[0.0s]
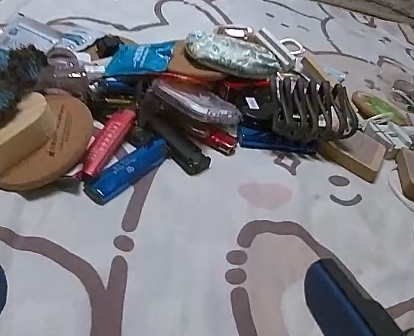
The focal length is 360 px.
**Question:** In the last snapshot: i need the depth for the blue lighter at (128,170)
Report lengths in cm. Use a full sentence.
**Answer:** The distance from the camera to the blue lighter at (128,170) comes out to 26.4 cm.

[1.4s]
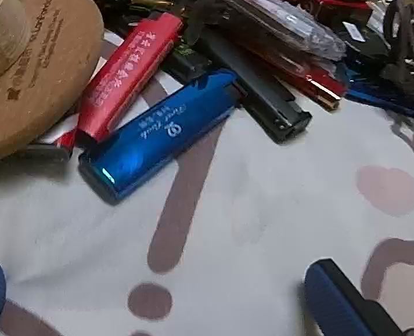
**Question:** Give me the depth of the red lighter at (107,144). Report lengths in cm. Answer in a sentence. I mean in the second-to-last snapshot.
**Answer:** The distance from the camera to the red lighter at (107,144) is 27.5 cm.

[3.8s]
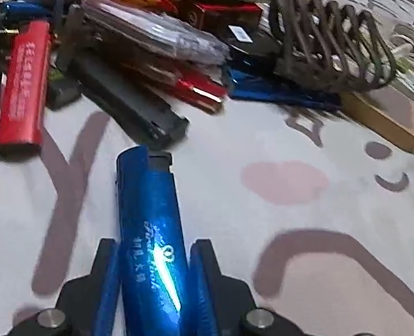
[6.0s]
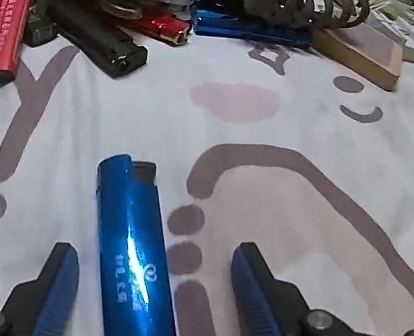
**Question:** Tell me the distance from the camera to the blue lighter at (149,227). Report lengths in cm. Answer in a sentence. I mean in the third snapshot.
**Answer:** The range from the camera to the blue lighter at (149,227) is 11.4 cm.

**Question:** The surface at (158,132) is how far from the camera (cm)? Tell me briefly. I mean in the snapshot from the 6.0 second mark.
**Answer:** The surface at (158,132) is at a depth of 15.0 cm.

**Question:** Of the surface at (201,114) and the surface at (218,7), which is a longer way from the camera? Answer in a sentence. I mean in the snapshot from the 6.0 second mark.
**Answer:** Depth comparison of the surface at (201,114) and the surface at (218,7): the farther is the surface at (218,7).

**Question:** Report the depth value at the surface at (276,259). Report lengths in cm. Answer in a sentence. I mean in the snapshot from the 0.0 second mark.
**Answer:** From where the picture was taken, the surface at (276,259) is about 24.1 cm away.

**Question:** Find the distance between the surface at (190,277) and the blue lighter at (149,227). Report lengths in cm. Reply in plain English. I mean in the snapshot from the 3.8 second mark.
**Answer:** Straight-line distance, the surface at (190,277) to the blue lighter at (149,227): 2.1 cm.

